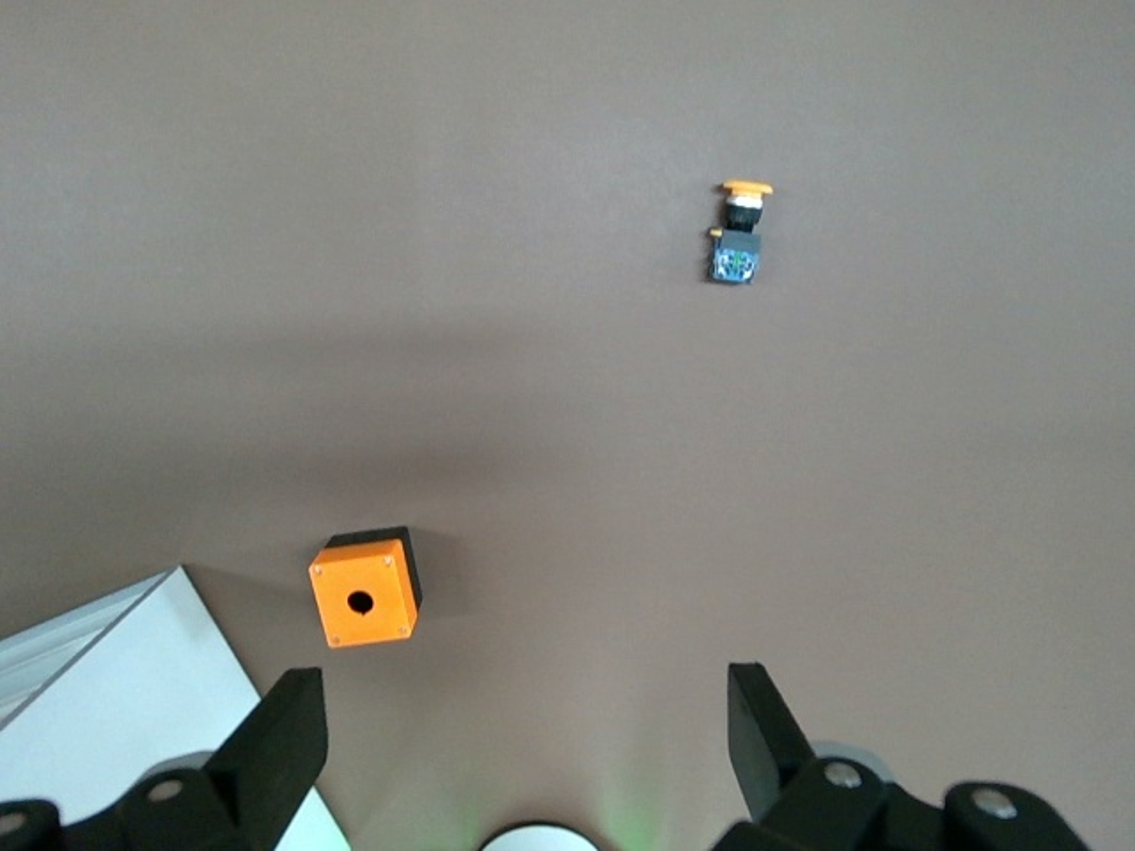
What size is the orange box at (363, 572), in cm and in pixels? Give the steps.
True size ≈ 9.9 cm
Edge pixels: (358, 532), (373, 642)
Size in the image = √((373 − 358)² + (642 − 532)²) = 111 px
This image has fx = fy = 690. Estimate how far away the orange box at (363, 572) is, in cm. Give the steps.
Depth = focal length × true size ÷ size in the image = 690 × 9.9 ÷ 111 = 61.5 cm
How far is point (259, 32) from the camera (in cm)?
52.0
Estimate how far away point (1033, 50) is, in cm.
53.9
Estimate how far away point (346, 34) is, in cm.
52.2
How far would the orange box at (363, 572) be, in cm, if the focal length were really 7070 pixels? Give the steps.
Depth = focal length × true size ÷ size in the image = 7070 × 9.9 ÷ 111 = 630.6 cm
